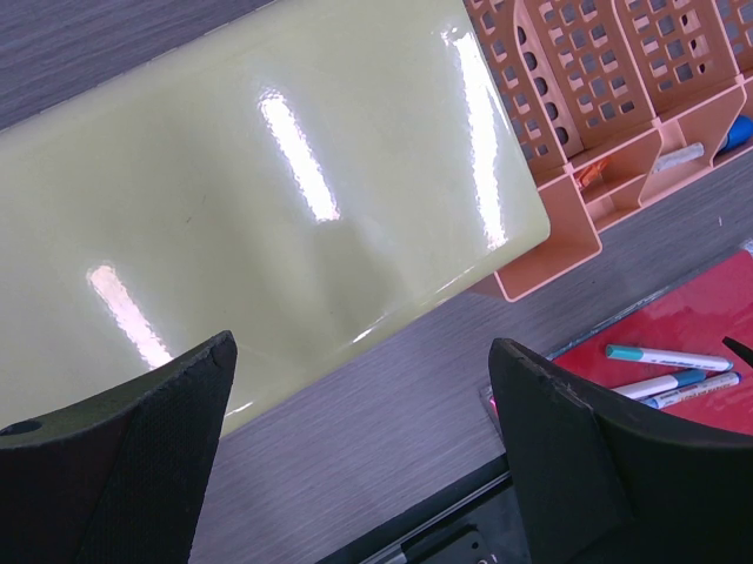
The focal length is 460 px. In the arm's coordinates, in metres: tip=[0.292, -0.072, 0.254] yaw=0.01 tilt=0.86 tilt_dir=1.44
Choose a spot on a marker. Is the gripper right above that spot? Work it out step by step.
Marker: at (615, 351)
Where the gripper would land: (347, 322)
Error right in the image ~ 0.265 m
Error up in the image ~ -0.052 m
Image right, in the arm's axes = (cos(yaw), sin(yaw)) = (cos(0.01), sin(0.01)) = (1.000, 0.010)
Image up, in the arm's axes = (-sin(yaw), cos(yaw)) = (-0.010, 1.000)
Move = error right * image right + error up * image up = 0.265 * (1.000, 0.010) + (-0.052) * (-0.010, 1.000) = (0.266, -0.049) m
Goal = tip + move = (0.292, -0.072) + (0.266, -0.049) = (0.558, -0.121) m
Length of the move = sqrt(0.266**2 + (-0.049)**2) = 0.270 m
Lined up (within 0.02 m)? 0.270 >= 0.02, so no
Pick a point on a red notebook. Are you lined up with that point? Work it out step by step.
Red notebook: at (710, 308)
Where the gripper would land: (347, 322)
Error right in the image ~ 0.376 m
Error up in the image ~ -0.015 m (as if seen from straight overhead; perspective puts the point's pixel above the landing spot)
Image right, in the arm's axes = (cos(yaw), sin(yaw)) = (cos(0.01), sin(0.01)) = (1.000, 0.010)
Image up, in the arm's axes = (-sin(yaw), cos(yaw)) = (-0.010, 1.000)
Move = error right * image right + error up * image up = 0.376 * (1.000, 0.010) + (-0.015) * (-0.010, 1.000) = (0.376, -0.011) m
Goal = tip + move = (0.292, -0.072) + (0.376, -0.011) = (0.668, -0.083) m
Length of the move = sqrt(0.376**2 + (-0.011)**2) = 0.376 m
Lined up (within 0.02 m)? 0.376 >= 0.02, so no
